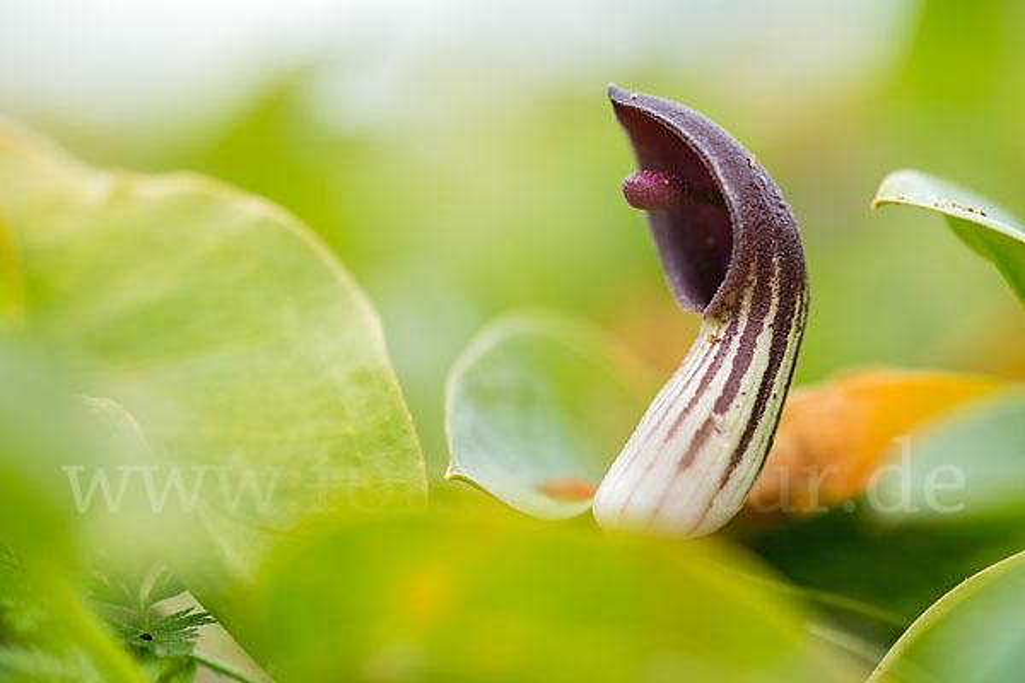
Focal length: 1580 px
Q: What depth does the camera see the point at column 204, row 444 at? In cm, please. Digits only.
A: 15.8
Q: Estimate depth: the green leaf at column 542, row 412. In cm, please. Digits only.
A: 19.9
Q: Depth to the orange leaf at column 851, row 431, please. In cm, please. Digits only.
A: 19.1
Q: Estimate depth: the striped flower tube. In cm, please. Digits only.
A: 15.5
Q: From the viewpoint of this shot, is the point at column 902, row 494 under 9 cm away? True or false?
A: false
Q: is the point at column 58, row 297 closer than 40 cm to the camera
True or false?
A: true
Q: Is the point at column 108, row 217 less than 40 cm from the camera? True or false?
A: true
